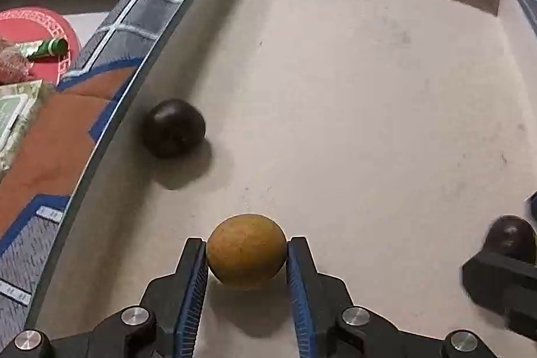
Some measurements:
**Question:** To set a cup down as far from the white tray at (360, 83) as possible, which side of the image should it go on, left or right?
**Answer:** left

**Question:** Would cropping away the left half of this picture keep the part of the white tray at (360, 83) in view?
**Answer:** yes

